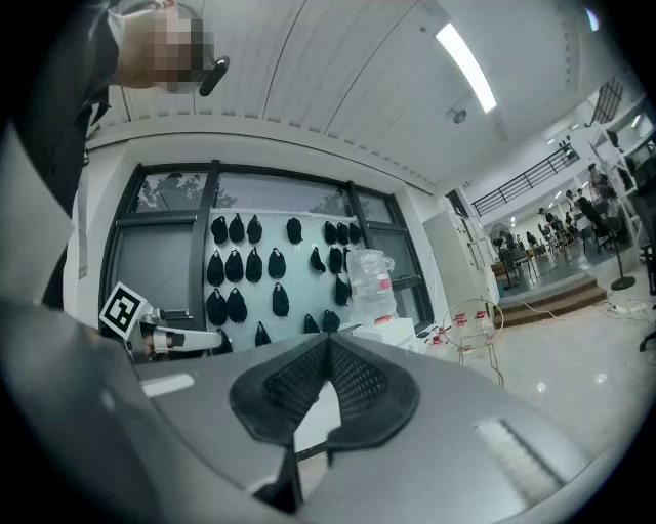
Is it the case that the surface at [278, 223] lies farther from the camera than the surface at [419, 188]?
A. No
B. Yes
A
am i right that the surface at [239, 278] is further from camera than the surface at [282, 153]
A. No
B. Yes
A
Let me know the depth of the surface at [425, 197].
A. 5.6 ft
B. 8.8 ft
B
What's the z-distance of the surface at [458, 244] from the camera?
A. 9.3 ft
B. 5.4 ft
B
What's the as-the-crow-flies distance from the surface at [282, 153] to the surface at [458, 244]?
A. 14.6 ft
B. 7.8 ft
B
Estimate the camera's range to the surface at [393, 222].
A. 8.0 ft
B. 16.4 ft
A
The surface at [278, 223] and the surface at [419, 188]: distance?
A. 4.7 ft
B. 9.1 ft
B
